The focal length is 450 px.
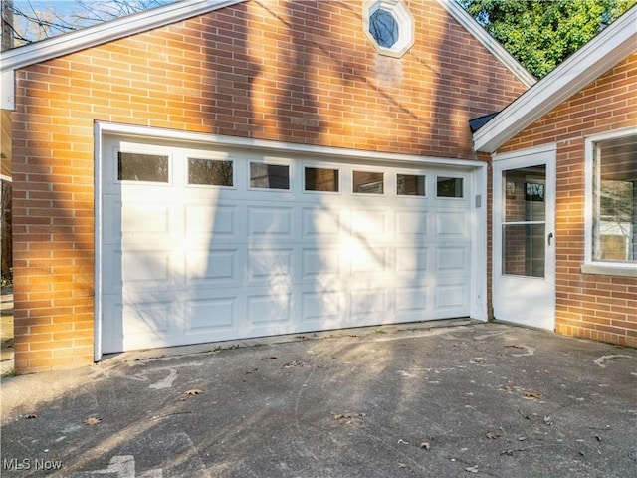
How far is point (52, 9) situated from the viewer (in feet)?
31.1

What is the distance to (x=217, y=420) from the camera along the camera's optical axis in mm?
3098

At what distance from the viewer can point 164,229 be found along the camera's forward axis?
193 inches

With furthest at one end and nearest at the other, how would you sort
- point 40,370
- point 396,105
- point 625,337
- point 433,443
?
point 396,105 → point 625,337 → point 40,370 → point 433,443

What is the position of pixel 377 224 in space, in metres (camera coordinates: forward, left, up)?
(6.09, -0.80, 0.20)

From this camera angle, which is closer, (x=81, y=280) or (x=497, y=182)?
(x=81, y=280)

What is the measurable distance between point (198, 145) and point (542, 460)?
4287 mm

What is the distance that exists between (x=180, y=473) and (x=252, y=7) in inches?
190

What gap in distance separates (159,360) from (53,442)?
69.0 inches

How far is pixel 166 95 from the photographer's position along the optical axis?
478cm

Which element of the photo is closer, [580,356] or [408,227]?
[580,356]

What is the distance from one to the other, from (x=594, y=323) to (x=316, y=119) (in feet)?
13.6

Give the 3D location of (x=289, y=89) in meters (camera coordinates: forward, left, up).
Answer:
(5.37, 0.35, 1.79)

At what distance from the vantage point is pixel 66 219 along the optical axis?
4297 millimetres

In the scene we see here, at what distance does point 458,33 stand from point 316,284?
4199mm

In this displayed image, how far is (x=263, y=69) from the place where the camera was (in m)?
5.24

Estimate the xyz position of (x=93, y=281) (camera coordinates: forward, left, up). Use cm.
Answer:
(441, 221, -42)

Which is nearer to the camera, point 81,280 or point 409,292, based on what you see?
point 81,280

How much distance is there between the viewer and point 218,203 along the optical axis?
516 cm

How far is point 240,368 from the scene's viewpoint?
4281mm

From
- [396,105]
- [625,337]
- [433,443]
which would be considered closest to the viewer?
[433,443]

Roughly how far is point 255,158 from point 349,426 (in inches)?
133

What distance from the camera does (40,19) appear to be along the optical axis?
9.56 metres
